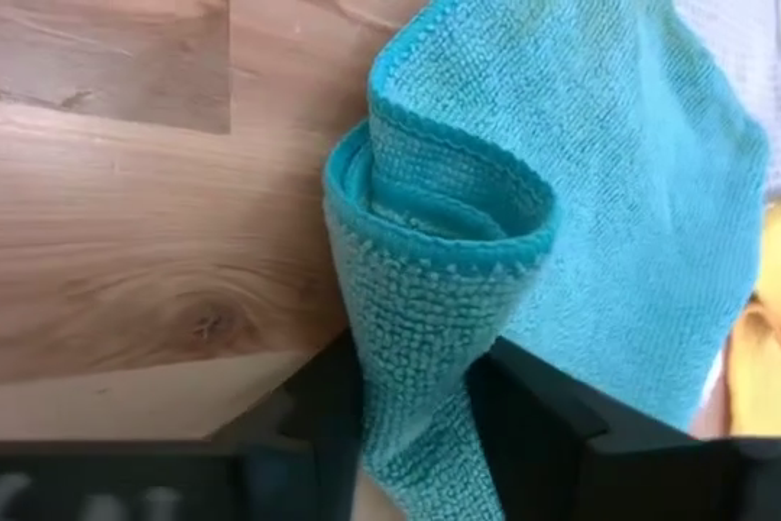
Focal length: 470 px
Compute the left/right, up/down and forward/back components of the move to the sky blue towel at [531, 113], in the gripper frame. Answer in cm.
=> Right by 3.6 cm; up by 5.1 cm; forward by 4.1 cm.
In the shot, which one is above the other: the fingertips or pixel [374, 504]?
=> The fingertips.
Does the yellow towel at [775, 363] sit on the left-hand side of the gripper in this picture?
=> No.
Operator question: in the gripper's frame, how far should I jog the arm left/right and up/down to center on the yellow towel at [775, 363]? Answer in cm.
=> Right by 23.2 cm; down by 9.3 cm.
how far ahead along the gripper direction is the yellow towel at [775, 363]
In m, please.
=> 0.143 m.
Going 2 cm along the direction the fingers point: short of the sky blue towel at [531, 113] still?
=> Yes.
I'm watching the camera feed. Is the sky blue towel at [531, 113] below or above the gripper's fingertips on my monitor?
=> Above.
